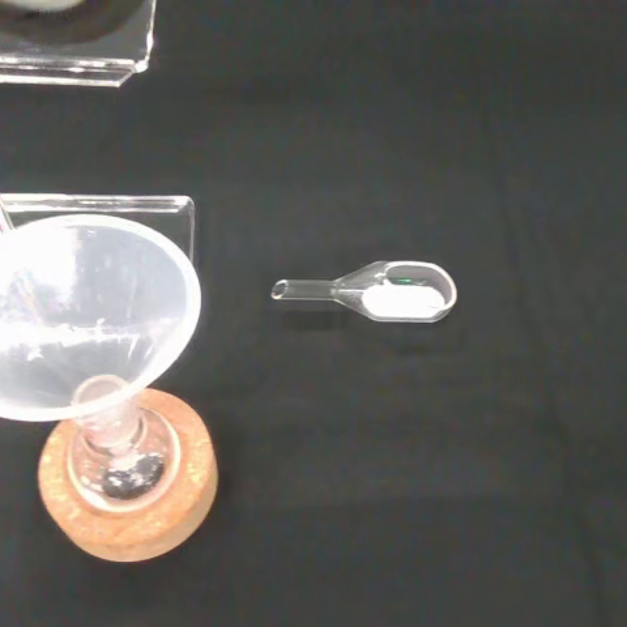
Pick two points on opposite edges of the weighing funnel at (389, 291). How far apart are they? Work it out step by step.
True size ≈ 11.2 cm
Endpoints: (272, 291), (456, 291)
Size in pixels = 456 - 272 = 184 px
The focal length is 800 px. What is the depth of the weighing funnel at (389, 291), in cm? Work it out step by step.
Distance = focal length × true size / size in pixels = 800 × 11.2 / 184 = 48.7 cm
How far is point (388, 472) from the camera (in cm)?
42.4
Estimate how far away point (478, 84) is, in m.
0.593
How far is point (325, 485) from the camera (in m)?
0.419
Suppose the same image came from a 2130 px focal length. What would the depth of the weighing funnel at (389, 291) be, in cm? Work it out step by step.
Distance = focal length × true size / size in pixels = 2130 × 11.2 / 184 = 129.7 cm
